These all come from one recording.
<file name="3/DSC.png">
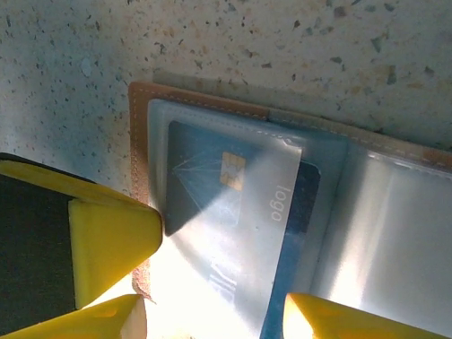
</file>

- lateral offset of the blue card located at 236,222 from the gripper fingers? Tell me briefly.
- Roughly 0.3 inches to the right for the blue card located at 236,222.
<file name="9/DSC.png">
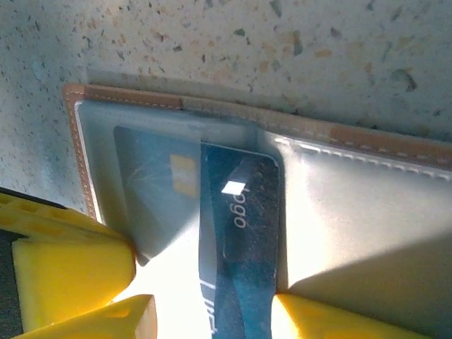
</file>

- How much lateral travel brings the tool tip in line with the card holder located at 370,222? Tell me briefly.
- 1.2 inches to the right, approximately.
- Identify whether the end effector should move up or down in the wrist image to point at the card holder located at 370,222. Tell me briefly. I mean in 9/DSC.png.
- Should be up.
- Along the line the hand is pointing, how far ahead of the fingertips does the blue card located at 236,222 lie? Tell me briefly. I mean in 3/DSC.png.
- 1.1 inches in the pointing direction.
